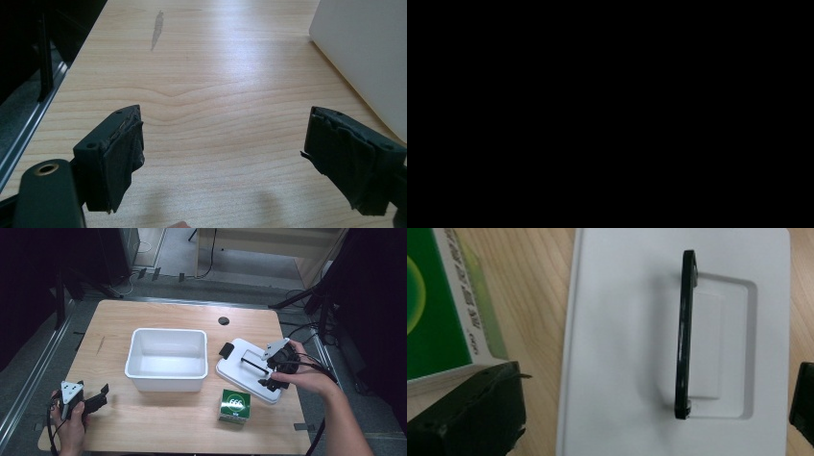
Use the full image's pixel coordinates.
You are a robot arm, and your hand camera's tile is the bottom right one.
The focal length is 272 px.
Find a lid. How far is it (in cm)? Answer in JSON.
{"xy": [621, 360], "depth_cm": 18.8}
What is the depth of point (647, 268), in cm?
19.7
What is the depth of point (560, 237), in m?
0.212
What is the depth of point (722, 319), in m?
0.211
